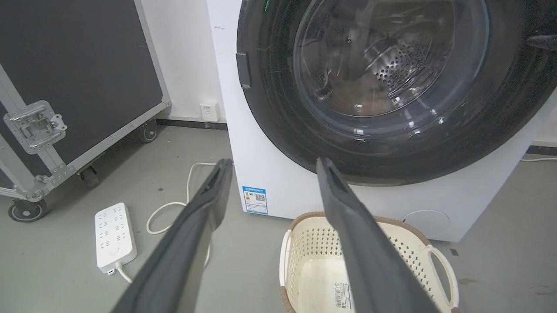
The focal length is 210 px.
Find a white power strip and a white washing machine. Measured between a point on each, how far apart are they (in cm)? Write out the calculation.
White power strip: pixel (116, 251), depth ~ 58.1 cm
White washing machine: pixel (399, 87), depth ~ 39.7 cm
Offset in the image plane ~ 79.1 cm
Depth offset = 58.1 - 39.7 = 18.4 cm
Total distance = sqrt(offset in the image plane**2 + depth offset**2) = sqrt(79.1**2 + 18.4**2) = 81.2 cm
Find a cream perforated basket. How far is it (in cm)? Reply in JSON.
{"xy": [316, 292], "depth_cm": 49.6}
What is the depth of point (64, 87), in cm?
64.9
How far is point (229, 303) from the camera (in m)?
0.492
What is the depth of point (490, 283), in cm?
49.0
